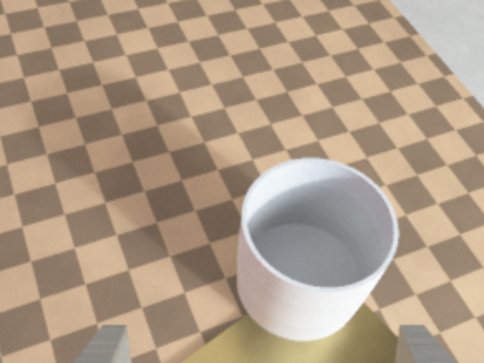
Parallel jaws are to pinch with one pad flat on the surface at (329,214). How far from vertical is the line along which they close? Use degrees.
88

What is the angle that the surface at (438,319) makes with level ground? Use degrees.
0

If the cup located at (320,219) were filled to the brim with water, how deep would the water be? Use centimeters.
5.6

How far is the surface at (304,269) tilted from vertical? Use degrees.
90

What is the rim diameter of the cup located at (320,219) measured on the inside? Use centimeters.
6.7

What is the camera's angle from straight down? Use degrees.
37

